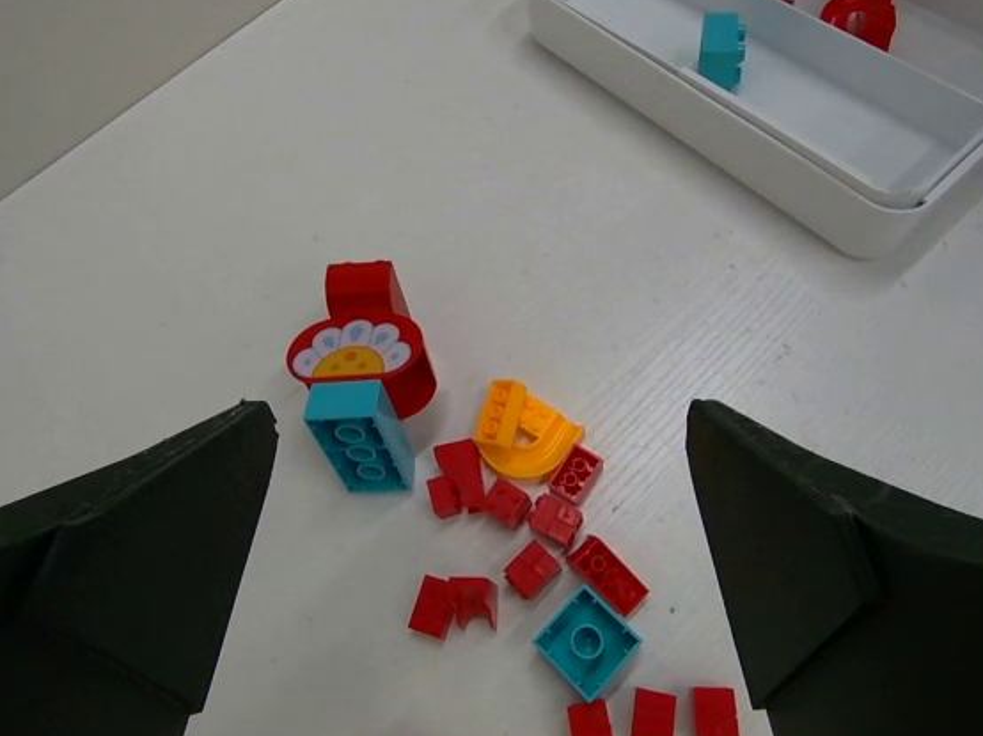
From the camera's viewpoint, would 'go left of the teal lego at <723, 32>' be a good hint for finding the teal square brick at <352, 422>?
Yes
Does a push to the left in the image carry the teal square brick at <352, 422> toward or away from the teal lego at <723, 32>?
Away from
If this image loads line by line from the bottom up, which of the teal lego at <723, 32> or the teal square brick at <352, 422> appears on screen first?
The teal square brick
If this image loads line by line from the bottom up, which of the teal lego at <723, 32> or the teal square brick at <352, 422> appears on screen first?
The teal square brick
